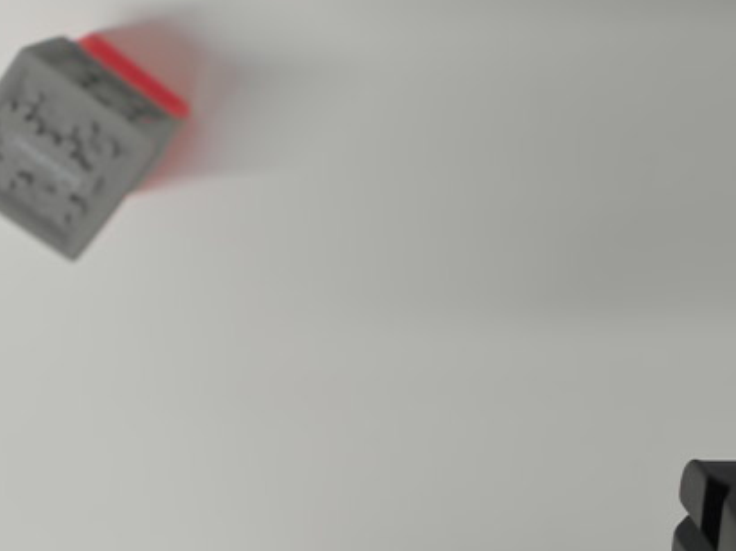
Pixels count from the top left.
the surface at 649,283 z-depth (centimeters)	44
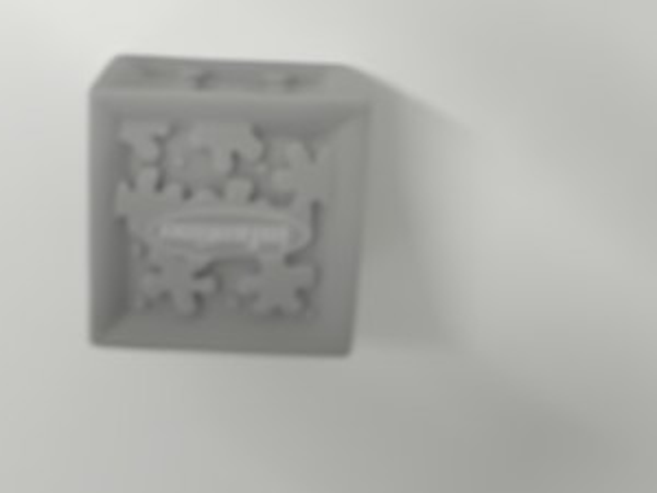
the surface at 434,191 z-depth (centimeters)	27
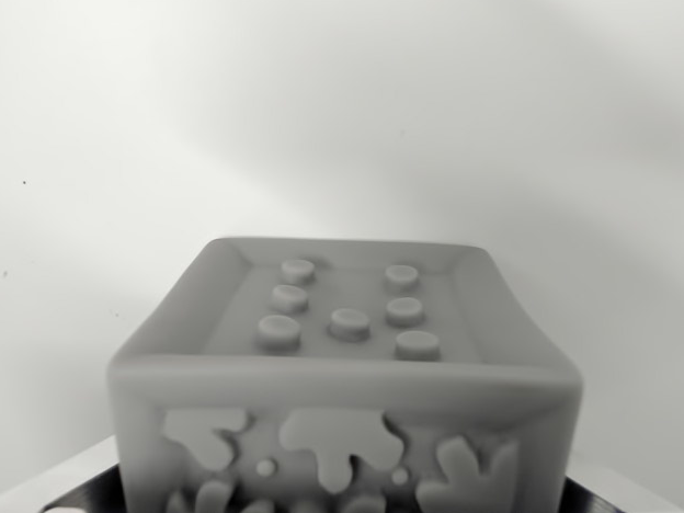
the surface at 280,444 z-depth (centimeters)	7
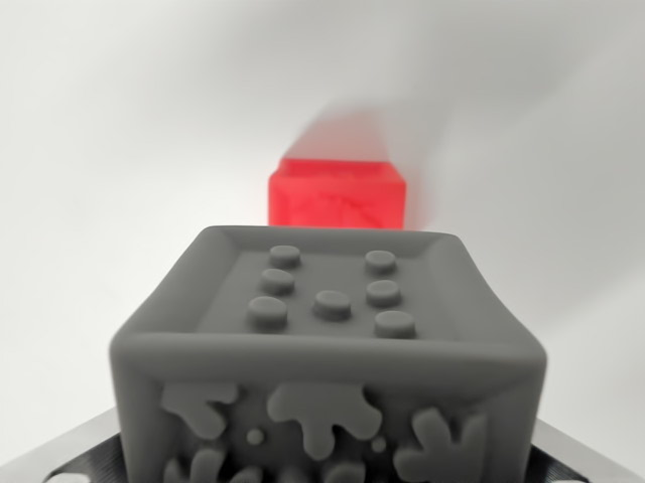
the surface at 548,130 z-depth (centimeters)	24
